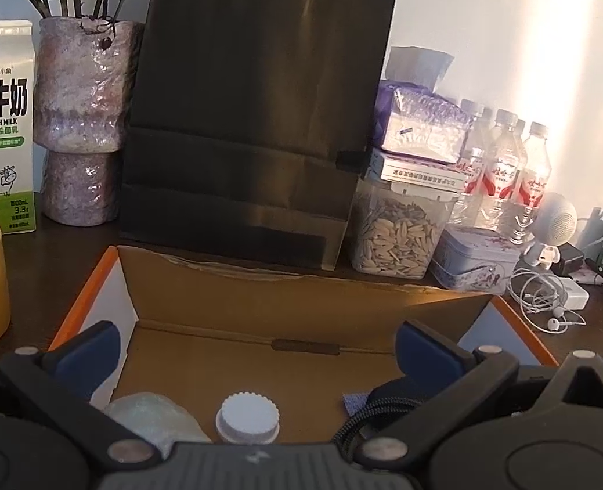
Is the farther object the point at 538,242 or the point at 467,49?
the point at 538,242

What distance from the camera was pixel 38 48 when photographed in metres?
0.36

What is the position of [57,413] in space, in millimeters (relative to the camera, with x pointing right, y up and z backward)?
(-42, -31, -64)

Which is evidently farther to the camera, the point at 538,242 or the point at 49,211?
the point at 538,242

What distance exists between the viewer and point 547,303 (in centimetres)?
51.7

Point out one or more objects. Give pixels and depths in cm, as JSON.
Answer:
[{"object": "black paper bag", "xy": [256, 110], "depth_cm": 43.3}, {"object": "cardboard box", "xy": [297, 295], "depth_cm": 33.5}]

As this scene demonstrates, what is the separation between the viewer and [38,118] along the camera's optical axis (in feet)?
1.29

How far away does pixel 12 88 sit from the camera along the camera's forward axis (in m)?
0.34

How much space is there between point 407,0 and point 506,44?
165mm

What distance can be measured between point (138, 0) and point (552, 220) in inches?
25.76

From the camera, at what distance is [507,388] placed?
0.09 metres

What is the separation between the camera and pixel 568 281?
1.816ft

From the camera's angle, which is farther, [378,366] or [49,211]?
[49,211]

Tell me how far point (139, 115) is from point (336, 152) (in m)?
0.21

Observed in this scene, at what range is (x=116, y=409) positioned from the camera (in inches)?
7.75

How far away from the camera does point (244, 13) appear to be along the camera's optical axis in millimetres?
393

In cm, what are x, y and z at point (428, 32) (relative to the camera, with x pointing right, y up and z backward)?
(17.7, 27.9, -51.3)

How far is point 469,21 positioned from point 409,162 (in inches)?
10.54
